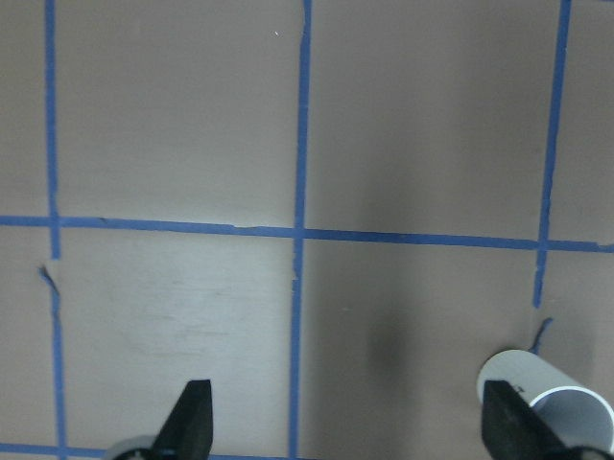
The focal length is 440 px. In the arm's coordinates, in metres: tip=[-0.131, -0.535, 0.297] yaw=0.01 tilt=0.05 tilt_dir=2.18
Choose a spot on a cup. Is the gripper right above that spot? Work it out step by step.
Cup: pixel (578, 416)
Where the gripper would land: (330, 268)
Offset right in the picture ~ 0.235 m
Offset up in the picture ~ -0.138 m
Picture right, in the arm's axes = (cos(yaw), sin(yaw)) = (cos(0.01), sin(0.01)) = (1.000, 0.010)
Picture up, in the arm's axes = (-sin(yaw), cos(yaw)) = (-0.010, 1.000)
Move = offset right * picture right + offset up * picture up = 0.235 * (1.000, 0.010) + (-0.138) * (-0.010, 1.000) = (0.236, -0.136) m
Goal = tip + move = (-0.131, -0.535) + (0.236, -0.136) = (0.105, -0.671) m
Distance to move = sqrt(0.236**2 + (-0.136)**2) = 0.272 m
Lined up (within 0.02 m)? 0.272 >= 0.02, so no
